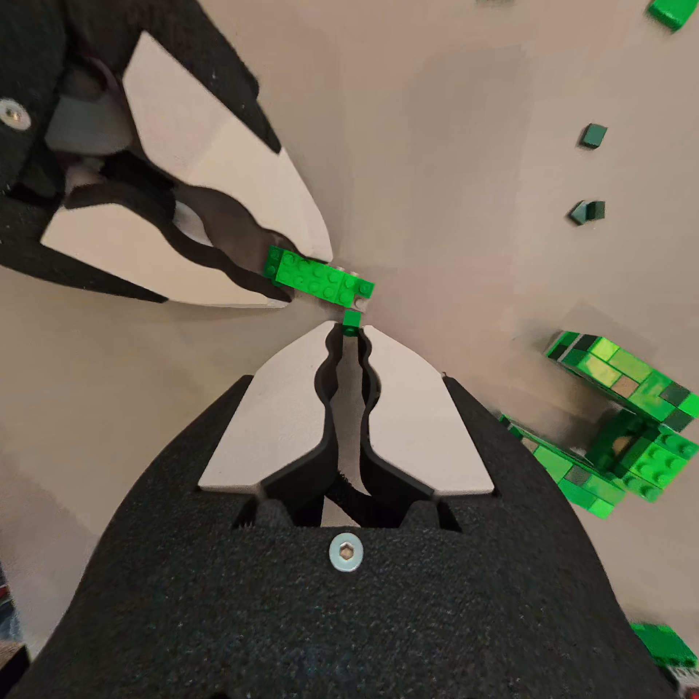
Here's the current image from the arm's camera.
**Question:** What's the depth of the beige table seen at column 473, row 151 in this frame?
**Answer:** 14.1 cm

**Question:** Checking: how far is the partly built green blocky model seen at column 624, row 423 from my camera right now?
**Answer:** 14.7 cm

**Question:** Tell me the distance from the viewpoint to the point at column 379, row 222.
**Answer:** 15.1 cm

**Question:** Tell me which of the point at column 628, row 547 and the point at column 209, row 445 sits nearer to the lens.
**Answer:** the point at column 209, row 445

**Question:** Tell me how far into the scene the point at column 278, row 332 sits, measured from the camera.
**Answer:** 16.8 cm

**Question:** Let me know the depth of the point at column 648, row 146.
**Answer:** 13.4 cm

